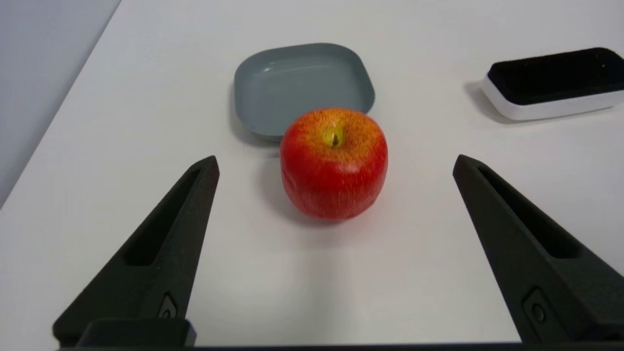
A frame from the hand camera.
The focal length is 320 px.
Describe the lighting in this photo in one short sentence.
The scene is evenly lit, with only soft shadows on the white surface.

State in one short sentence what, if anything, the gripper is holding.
The gripper is open and isn't holding anything.

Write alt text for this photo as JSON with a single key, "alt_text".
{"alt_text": "A red apple in front of a grey dish on a white surface, seen between two dark gripper fingers, with a black and white object at the upper right."}

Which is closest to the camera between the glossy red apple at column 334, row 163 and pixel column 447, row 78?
The glossy red apple at column 334, row 163.

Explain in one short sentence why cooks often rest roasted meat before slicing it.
Resting helps the meat keep more of its juices when it is cut.

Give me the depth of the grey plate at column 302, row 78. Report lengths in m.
0.348 m.

